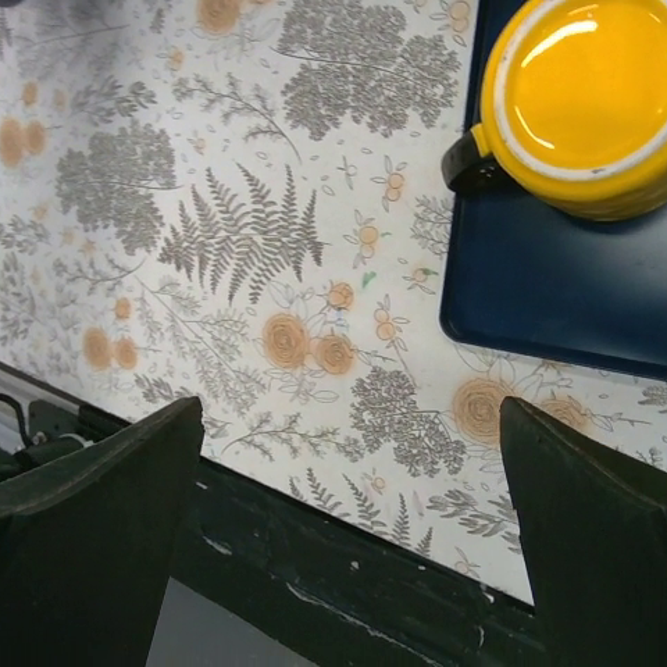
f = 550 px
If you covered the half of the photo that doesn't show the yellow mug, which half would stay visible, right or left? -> Right.
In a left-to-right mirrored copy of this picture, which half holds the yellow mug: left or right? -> Left.
